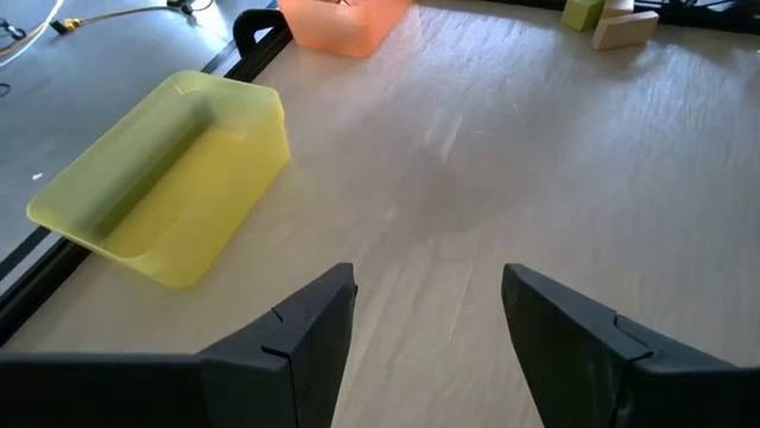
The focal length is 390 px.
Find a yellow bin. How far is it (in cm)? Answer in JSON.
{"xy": [151, 200], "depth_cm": 36.4}
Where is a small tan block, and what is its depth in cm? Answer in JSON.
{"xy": [626, 30], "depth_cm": 42.2}
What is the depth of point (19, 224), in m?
1.51
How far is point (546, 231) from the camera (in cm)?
31.2
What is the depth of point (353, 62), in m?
0.47
